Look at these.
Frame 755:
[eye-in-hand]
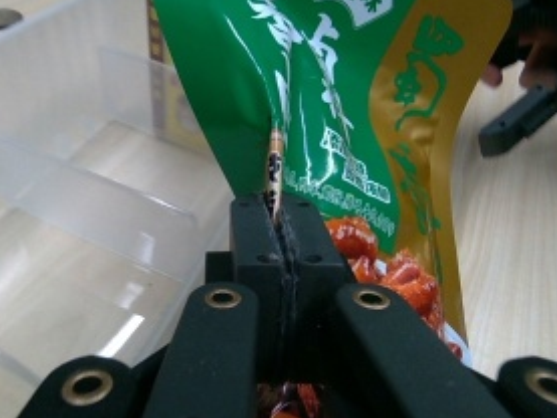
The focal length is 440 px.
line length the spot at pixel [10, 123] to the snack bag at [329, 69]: 186 millimeters.
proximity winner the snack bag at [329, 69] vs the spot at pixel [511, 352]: The snack bag at [329, 69].
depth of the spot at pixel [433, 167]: 161 millimeters.
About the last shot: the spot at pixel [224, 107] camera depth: 119 millimeters.
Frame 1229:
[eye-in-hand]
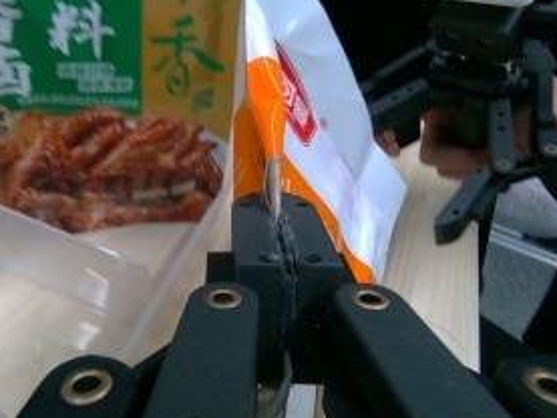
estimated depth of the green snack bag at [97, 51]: 203 millimeters.
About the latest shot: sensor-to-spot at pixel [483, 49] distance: 250 millimeters.
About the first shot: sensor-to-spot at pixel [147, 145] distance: 301 millimeters.
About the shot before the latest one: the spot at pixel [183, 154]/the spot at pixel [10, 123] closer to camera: The spot at pixel [10, 123].
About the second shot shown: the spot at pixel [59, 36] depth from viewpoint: 193 millimeters.
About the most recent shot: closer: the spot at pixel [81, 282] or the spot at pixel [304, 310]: The spot at pixel [304, 310].
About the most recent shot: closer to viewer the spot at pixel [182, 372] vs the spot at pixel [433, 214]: The spot at pixel [182, 372].
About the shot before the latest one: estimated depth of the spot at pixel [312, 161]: 131 millimeters.
